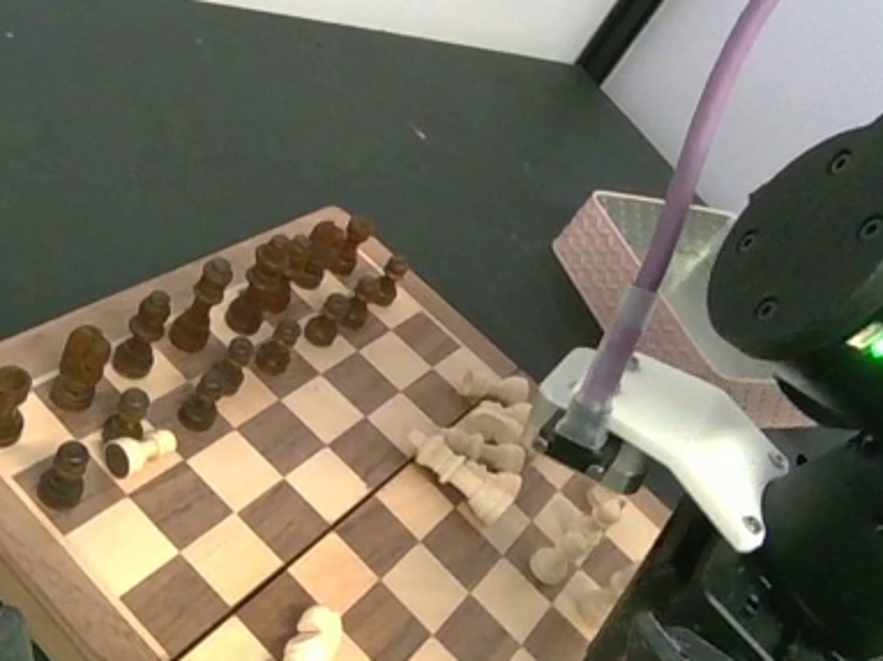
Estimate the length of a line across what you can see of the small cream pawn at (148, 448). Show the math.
Actual span ≈ 2.8 cm
Endpoints: (106, 463), (176, 439)
Span in pixels = √((176 - 106)² + (463 - 439)²) = 74 px
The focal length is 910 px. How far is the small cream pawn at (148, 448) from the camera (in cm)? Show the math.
Depth = focal length × actual span / span in pixels = 910 × 2.8 / 74 = 34.4 cm
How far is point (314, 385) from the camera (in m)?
0.424
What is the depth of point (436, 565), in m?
0.385
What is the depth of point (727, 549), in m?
0.260
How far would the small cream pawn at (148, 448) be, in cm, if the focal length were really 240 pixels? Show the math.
Depth = focal length × actual span / span in pixels = 240 × 2.8 / 74 = 9.1 cm
